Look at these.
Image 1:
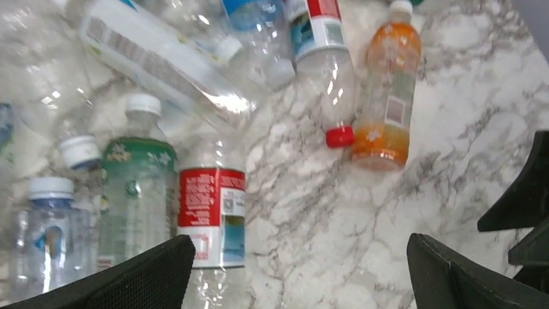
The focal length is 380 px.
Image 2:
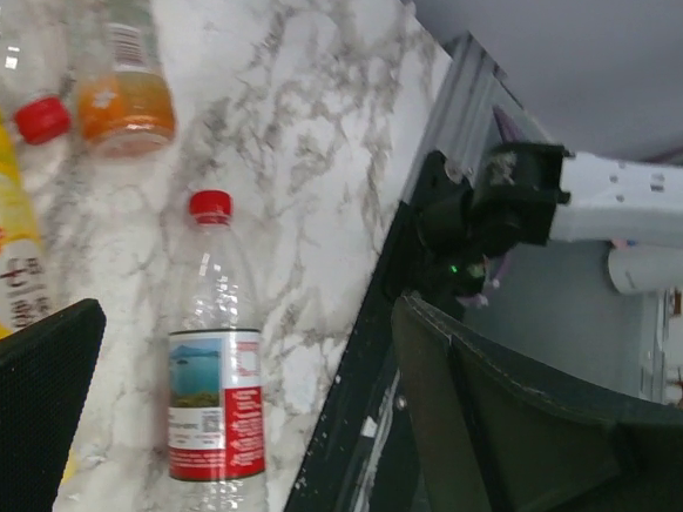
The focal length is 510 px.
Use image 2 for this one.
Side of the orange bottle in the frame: left.
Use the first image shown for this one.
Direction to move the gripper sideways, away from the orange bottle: left.
